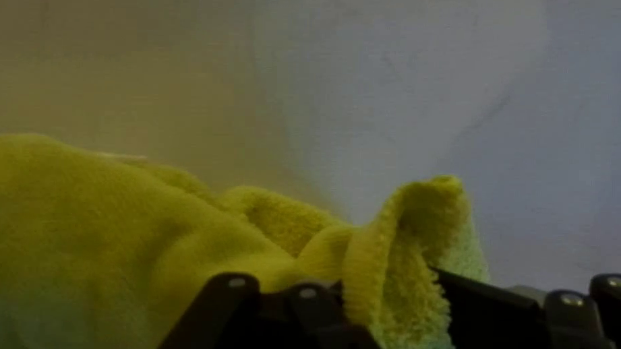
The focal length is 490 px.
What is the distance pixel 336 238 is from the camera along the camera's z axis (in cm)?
17.1

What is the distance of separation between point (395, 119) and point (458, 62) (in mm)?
40

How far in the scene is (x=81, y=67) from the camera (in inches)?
7.93

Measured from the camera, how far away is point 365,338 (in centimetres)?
9.4

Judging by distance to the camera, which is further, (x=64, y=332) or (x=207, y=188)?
(x=207, y=188)

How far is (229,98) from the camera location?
0.211 m

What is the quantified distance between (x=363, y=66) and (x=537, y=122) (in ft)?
0.287

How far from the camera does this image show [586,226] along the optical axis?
9.38 inches

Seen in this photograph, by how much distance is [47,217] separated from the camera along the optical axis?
15.7cm

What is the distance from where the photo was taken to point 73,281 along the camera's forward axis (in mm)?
154

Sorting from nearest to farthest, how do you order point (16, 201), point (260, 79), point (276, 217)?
point (16, 201)
point (276, 217)
point (260, 79)

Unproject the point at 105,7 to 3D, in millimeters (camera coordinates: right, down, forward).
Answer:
(-84, -68, 204)

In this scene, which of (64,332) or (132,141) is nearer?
(64,332)

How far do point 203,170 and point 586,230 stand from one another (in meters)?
0.181

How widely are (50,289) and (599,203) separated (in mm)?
238

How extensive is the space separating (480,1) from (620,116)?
0.292 ft

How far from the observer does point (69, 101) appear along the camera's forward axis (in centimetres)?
20.0

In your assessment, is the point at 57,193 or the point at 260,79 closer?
the point at 57,193

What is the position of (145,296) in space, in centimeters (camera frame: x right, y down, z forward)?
(-5.2, 3.9, 15.3)

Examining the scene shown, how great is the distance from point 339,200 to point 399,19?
85 millimetres

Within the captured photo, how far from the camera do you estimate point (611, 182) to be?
0.241m

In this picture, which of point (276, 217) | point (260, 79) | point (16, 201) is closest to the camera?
point (16, 201)

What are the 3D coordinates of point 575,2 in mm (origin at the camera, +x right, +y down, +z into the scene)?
(125, -81, 241)
